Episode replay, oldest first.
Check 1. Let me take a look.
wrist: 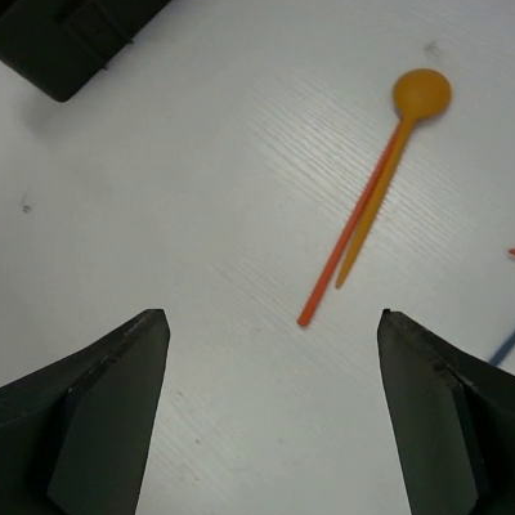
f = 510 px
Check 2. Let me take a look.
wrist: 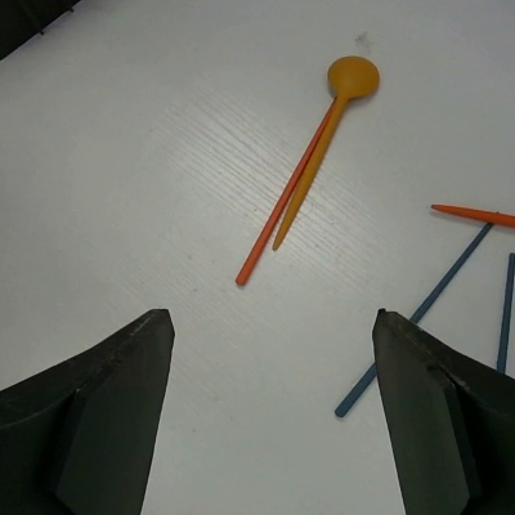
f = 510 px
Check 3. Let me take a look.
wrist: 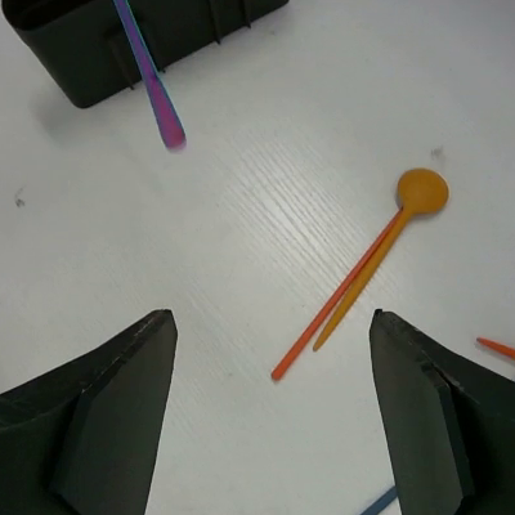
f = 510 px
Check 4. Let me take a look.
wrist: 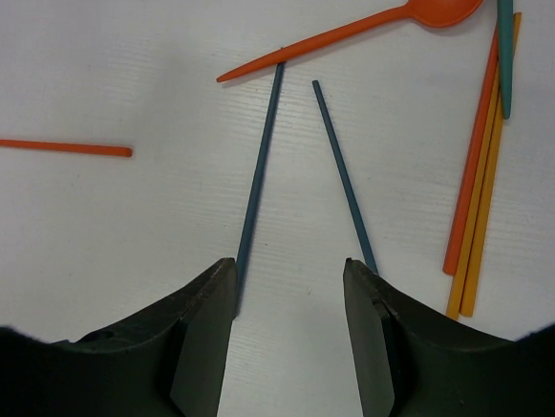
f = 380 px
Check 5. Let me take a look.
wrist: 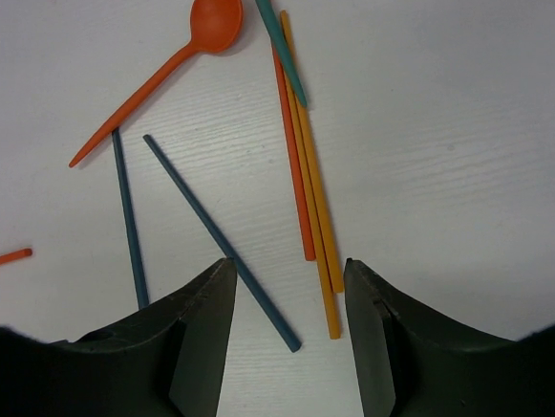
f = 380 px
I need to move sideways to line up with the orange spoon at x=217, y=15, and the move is 46 millimetres left.
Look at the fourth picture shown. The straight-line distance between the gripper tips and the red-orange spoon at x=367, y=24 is 172 millimetres.
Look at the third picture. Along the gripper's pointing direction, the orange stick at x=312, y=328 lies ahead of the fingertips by 121 millimetres.
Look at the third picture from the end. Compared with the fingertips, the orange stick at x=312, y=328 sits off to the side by 31 millimetres right.
